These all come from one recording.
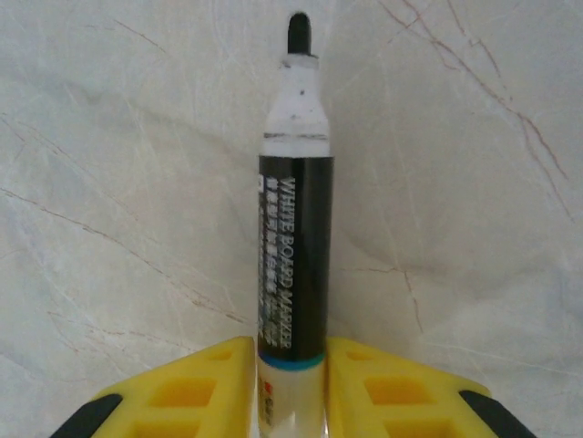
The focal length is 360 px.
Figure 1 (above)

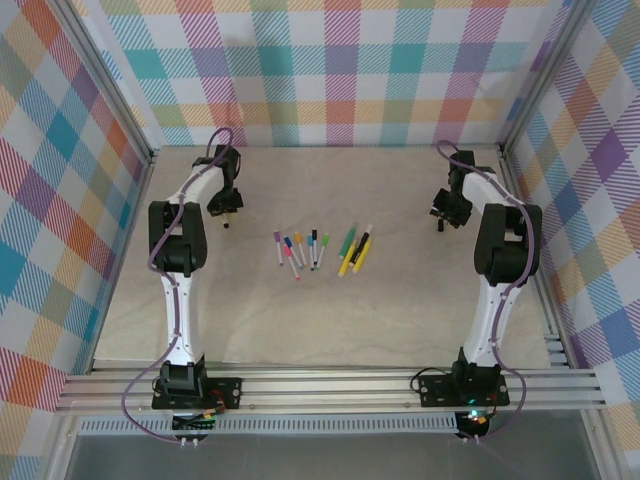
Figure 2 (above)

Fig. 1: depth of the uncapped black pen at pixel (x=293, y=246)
0.070 m
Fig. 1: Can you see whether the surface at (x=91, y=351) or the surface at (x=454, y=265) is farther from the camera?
the surface at (x=91, y=351)
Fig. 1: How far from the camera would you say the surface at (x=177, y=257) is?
0.094 m
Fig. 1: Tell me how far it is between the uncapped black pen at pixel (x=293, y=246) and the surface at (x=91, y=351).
0.076 m
